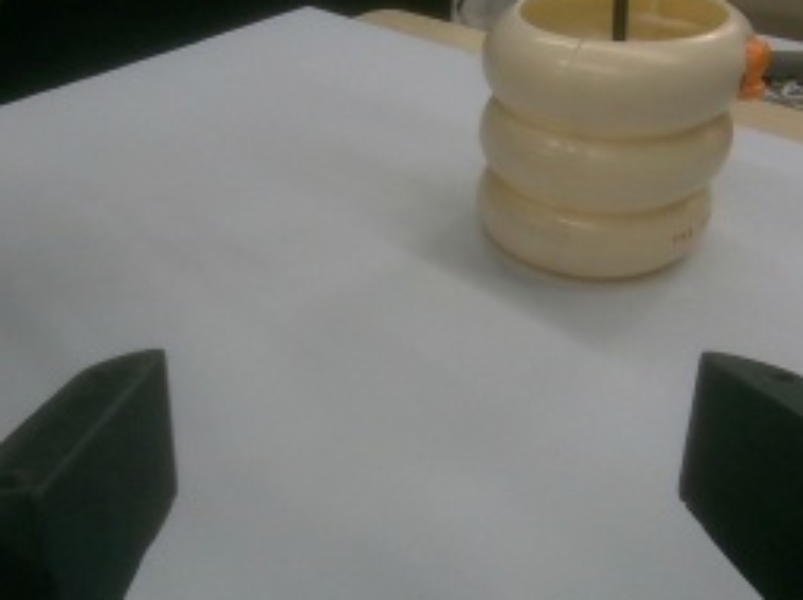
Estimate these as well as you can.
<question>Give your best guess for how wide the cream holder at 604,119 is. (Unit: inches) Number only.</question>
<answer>3.7</answer>
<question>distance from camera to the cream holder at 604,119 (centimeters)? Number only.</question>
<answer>24.5</answer>
